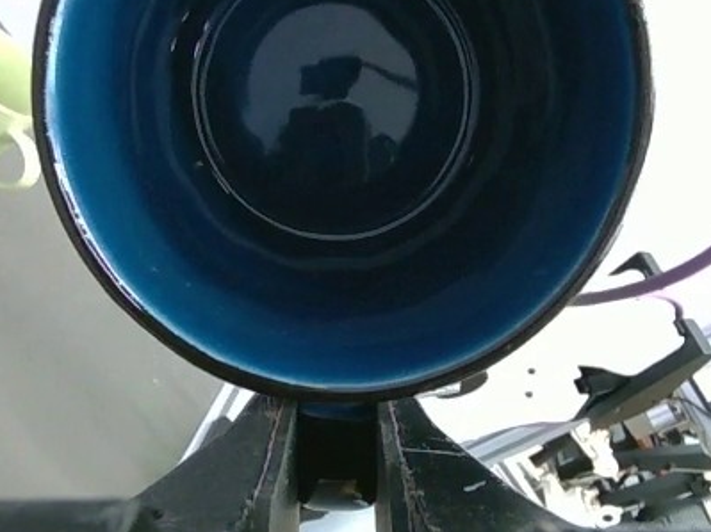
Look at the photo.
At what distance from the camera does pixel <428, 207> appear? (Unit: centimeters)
15 cm
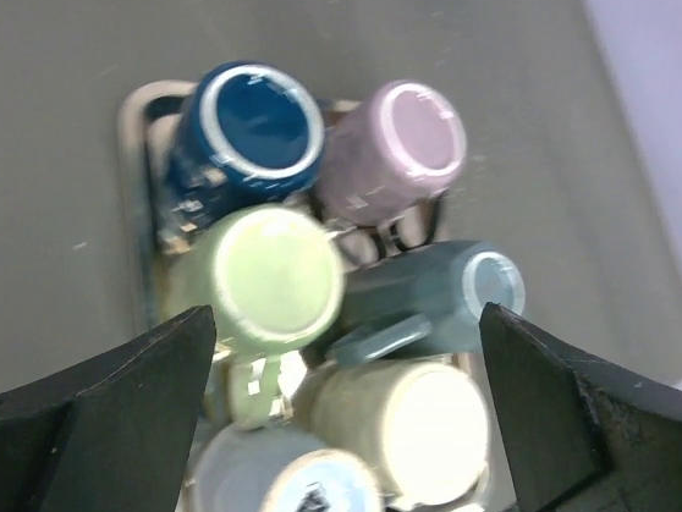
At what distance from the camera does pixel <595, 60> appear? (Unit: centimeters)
65 cm
